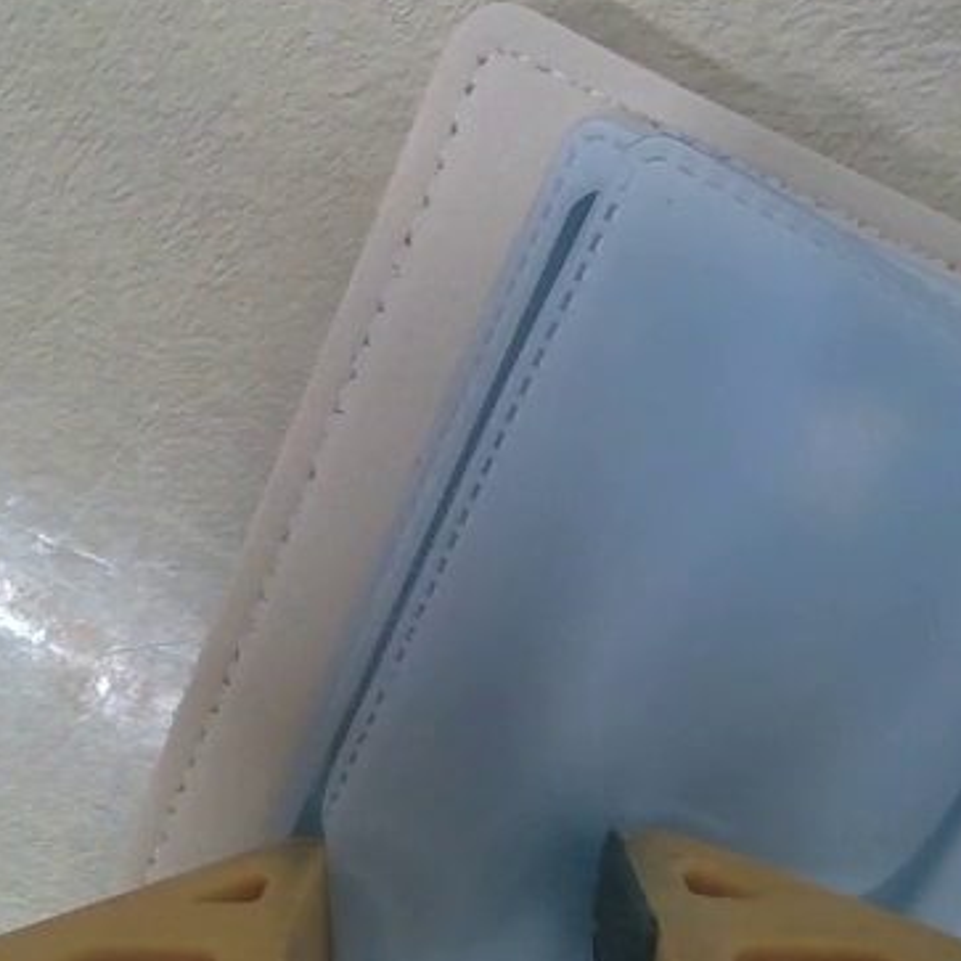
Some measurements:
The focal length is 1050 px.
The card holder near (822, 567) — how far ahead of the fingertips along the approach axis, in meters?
0.008 m
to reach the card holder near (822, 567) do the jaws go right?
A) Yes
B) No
A) Yes
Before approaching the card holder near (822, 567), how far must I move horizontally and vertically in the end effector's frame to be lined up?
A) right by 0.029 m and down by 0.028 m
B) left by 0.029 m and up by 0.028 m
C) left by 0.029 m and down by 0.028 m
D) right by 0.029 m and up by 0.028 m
D) right by 0.029 m and up by 0.028 m
